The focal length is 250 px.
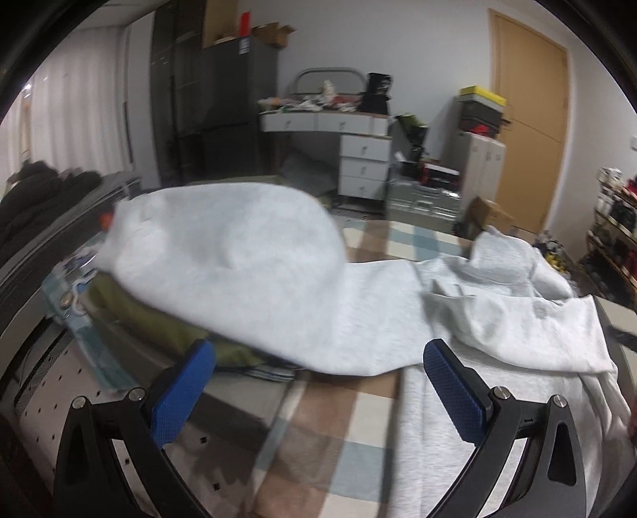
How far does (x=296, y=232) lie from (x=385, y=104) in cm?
153.0

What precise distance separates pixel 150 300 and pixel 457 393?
244mm

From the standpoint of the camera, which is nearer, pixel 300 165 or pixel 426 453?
pixel 426 453

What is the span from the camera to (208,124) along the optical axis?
1.526 meters

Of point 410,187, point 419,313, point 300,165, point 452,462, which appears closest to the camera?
point 452,462

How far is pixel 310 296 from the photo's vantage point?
0.756 ft

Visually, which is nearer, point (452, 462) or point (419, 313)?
point (452, 462)

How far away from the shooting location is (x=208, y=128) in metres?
1.541

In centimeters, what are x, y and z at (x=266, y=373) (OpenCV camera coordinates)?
(-6.2, 11.9, 26.2)

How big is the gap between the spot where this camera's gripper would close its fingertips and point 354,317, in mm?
183

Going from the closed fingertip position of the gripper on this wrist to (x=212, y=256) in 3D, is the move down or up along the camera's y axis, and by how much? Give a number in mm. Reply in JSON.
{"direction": "up", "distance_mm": 49}

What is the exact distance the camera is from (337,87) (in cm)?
153.8

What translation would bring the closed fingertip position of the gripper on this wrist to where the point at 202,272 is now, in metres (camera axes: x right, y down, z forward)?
(-0.112, -0.033, 0.084)

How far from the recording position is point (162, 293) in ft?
0.638

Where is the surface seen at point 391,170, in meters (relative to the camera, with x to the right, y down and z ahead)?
(0.474, -0.668, 1.489)

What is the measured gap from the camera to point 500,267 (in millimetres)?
389

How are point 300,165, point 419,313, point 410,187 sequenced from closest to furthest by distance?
point 419,313 → point 410,187 → point 300,165

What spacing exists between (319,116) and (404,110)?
0.708m

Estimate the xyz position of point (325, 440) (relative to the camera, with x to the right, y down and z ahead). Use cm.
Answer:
(0.5, 18.0, 21.6)

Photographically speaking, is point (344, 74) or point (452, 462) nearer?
point (452, 462)

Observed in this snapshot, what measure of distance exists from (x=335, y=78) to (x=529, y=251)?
1.874 metres

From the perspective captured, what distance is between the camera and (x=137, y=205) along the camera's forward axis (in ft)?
0.757

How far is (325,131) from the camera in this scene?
143.2 cm

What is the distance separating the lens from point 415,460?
0.175 meters

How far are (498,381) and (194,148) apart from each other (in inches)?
92.25

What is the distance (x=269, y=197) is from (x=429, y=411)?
0.301m

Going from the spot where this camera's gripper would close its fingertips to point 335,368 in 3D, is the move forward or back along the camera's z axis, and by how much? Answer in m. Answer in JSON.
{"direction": "forward", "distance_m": 0.089}
